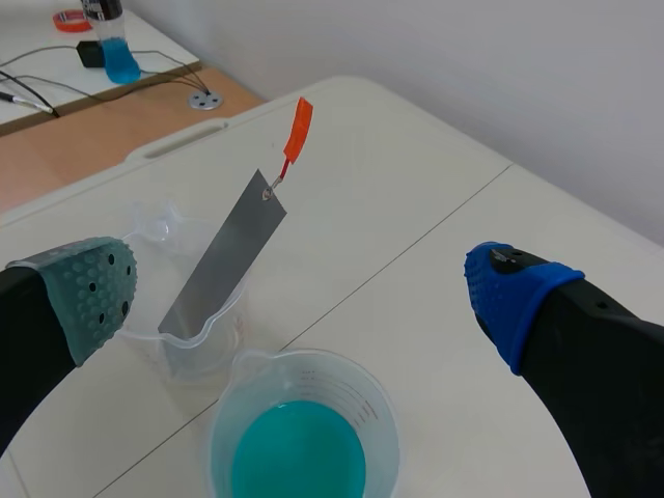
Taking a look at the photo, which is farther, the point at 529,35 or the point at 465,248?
the point at 529,35

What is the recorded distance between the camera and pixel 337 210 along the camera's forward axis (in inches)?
16.89

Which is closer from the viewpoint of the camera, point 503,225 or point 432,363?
point 432,363

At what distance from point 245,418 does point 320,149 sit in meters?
0.33

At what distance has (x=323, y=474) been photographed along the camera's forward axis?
0.808 feet

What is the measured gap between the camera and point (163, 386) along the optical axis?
296mm

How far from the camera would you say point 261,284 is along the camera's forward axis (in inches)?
14.30

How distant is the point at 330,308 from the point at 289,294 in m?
0.04

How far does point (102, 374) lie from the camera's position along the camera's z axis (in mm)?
297

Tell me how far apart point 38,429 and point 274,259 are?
8.35 inches

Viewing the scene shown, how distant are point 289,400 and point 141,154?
338mm

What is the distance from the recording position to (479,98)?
567 millimetres

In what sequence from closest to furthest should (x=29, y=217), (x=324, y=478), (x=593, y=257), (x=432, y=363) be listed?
(x=324, y=478)
(x=432, y=363)
(x=29, y=217)
(x=593, y=257)

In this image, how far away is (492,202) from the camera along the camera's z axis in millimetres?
458

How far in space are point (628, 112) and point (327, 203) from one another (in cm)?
35.7

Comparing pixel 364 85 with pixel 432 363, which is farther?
pixel 364 85

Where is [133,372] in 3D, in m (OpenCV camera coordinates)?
(-0.152, 0.094, 0.300)

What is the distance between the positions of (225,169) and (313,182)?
97 mm

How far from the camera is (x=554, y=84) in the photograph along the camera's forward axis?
49.1 cm

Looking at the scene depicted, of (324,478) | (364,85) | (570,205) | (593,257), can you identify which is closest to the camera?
(324,478)

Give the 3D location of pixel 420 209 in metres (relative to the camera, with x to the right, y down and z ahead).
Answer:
(0.090, -0.041, 0.441)

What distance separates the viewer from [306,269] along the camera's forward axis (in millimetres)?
378

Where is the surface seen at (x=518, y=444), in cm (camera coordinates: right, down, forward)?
(13.3, 14.6, 29.6)
